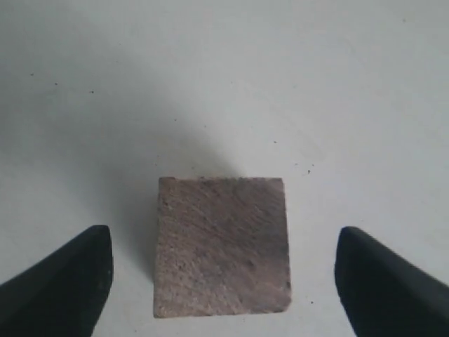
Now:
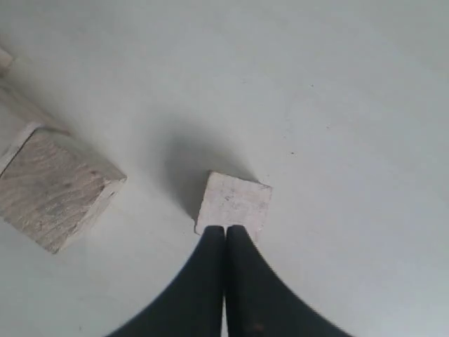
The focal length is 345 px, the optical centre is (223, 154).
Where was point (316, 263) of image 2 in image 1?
out of view
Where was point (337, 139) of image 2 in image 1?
out of view
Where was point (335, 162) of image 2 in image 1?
out of view
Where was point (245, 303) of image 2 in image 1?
on the gripper
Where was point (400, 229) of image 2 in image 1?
out of view
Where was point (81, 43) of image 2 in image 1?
out of view
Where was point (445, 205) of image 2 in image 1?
out of view
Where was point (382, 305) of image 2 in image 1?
out of view
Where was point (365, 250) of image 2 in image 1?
out of view
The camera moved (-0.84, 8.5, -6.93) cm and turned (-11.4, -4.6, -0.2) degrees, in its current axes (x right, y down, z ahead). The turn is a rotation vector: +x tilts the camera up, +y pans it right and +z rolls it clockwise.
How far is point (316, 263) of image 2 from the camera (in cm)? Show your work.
In image 1: out of view, so can't triangulate
Depth ≈ 24.6 cm
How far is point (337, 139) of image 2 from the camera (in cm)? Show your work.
In image 1: out of view, so can't triangulate
Depth ≈ 24.9 cm
